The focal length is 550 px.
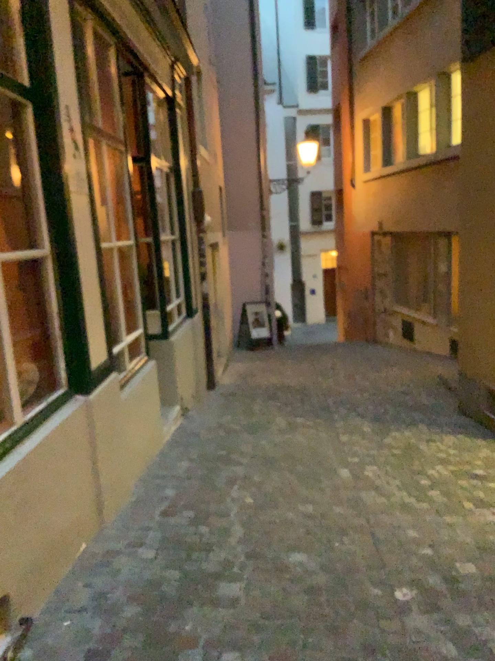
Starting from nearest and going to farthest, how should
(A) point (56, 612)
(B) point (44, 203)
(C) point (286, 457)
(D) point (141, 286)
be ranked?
(A) point (56, 612), (B) point (44, 203), (C) point (286, 457), (D) point (141, 286)

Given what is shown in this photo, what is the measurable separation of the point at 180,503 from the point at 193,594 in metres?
1.02

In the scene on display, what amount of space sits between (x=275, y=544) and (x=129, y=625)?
0.93 m

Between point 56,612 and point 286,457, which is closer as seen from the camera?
point 56,612

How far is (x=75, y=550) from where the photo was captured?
2.75 metres

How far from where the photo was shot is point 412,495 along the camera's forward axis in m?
3.52

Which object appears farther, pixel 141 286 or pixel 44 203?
pixel 141 286

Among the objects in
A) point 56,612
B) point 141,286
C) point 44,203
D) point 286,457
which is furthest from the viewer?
point 141,286

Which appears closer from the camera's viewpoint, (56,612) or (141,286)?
(56,612)

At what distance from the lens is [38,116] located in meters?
2.78

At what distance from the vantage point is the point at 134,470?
3.95 meters

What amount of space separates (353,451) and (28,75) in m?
3.44

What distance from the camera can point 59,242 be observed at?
293cm

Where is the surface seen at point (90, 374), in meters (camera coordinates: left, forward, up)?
(0.91, 3.21, -0.30)

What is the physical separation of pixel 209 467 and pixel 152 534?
3.70 feet

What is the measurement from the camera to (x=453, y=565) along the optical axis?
265cm

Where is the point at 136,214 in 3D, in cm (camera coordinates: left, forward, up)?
(92, 462, 91)

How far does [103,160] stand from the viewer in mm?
3555

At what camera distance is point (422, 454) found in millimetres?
4332

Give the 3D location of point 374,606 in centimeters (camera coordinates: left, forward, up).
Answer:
(-54, 233, -120)

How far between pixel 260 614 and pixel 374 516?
1188 mm

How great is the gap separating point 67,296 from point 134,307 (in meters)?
1.63

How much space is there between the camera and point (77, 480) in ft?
9.37
